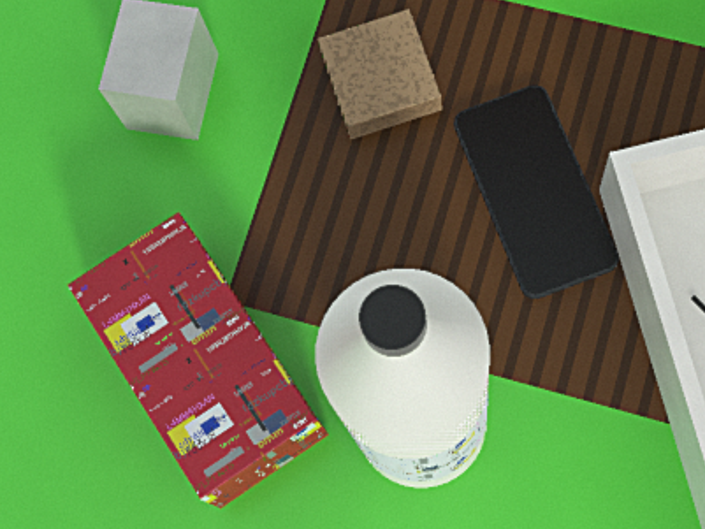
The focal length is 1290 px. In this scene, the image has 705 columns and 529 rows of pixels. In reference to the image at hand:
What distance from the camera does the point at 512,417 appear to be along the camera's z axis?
2.844 feet

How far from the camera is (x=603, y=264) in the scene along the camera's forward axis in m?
0.880

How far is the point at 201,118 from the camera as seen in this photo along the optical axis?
3.090ft

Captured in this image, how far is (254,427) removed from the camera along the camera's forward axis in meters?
0.812

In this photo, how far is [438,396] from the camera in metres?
0.619

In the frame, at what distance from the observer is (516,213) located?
0.896 m

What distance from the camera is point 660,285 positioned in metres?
0.805

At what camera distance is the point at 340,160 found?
927 millimetres

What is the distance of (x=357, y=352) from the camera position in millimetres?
606
